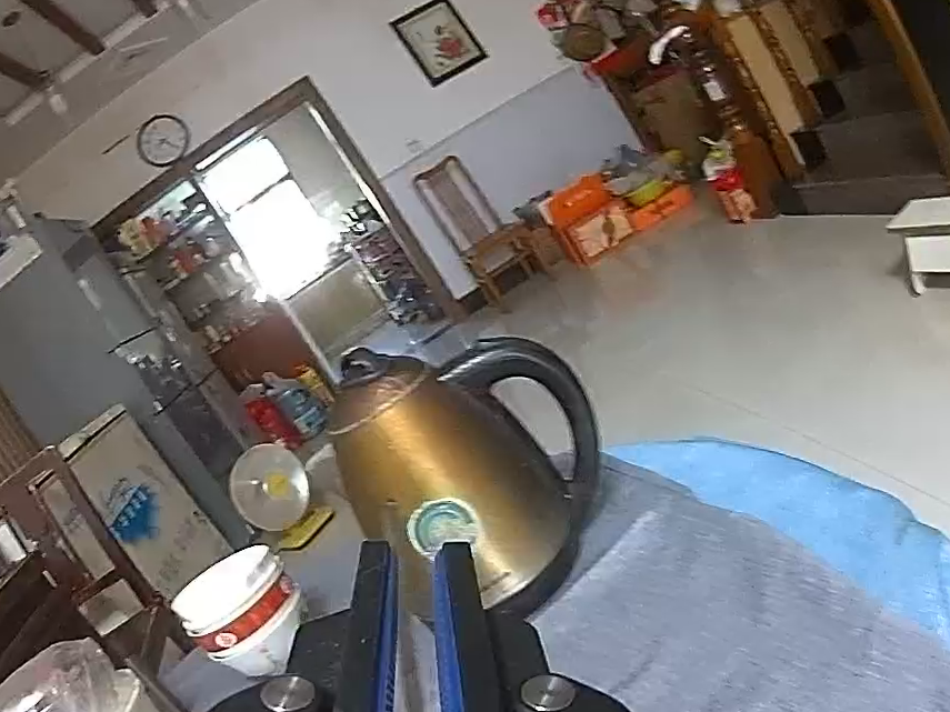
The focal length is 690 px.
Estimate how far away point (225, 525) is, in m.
2.887
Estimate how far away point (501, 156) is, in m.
4.623
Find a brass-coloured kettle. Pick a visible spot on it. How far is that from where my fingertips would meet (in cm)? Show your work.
Where the fingertips would meet: pixel (411, 567), depth: about 12.9 cm
Brass-coloured kettle: pixel (435, 460), depth: about 49.1 cm
Forward = object depth - fingertip depth = 49.1 - 12.9 = 36.2 cm
Right of the fingertips: about 2.0 cm
Down from the fingertips: about 2.2 cm
Distance = sqrt(forward^2 + right^2 + down^2) = sqrt(36.2^2 + 2.0^2 + 2.2^2) = 36.3 cm
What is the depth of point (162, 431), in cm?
287.2
